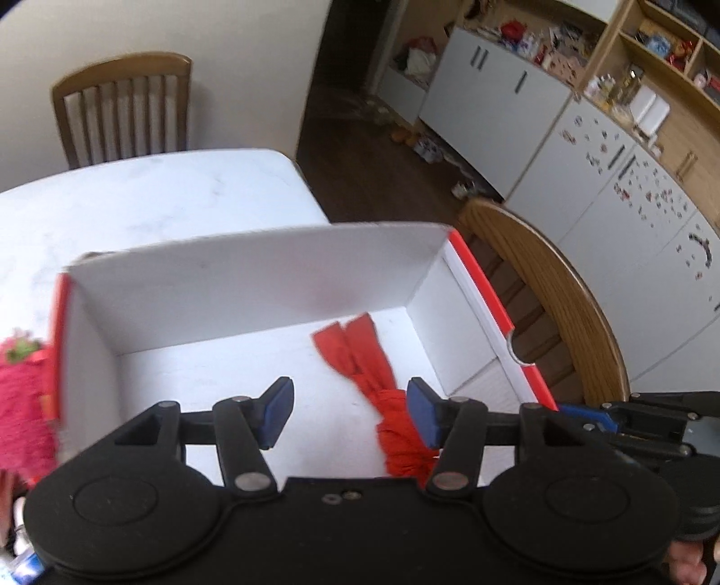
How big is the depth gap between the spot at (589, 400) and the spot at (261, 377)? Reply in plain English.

The gap is 0.11 meters.

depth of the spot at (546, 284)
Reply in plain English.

Estimated at 0.44 meters.

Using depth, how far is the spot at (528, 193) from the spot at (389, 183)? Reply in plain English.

I get 0.79 meters.

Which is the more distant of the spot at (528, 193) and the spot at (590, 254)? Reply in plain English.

I think the spot at (528, 193).

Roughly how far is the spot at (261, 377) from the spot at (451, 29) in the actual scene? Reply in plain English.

Roughly 2.50 meters in a straight line.

